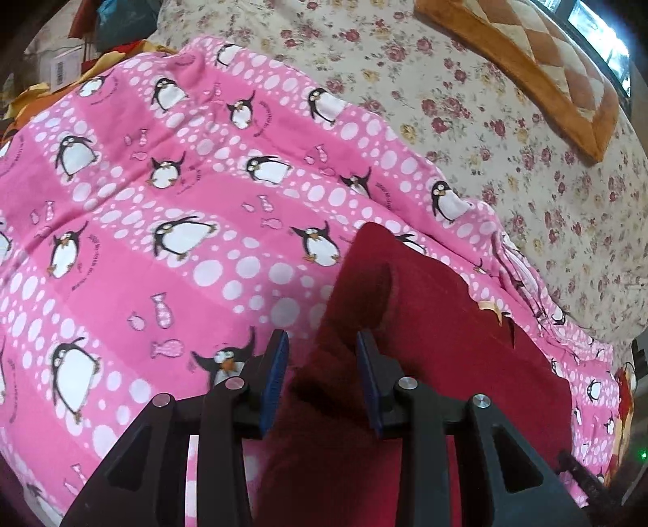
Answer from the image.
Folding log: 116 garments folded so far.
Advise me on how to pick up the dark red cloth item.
Pinch a loose fold and lift gently.
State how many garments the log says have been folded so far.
The log says 116 garments have been folded so far.
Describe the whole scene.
A two-jawed black gripper is held over a bed covered by a cream floral sheet and a pink cloth printed with penguins. A dark red piece of soft fabric lies on the pink cloth near the gripper. A brown-edged cushion or padded item with a diamond pattern is at the top right.
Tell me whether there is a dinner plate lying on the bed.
No, there isn't.
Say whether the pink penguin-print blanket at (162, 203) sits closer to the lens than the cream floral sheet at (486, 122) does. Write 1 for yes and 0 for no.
1
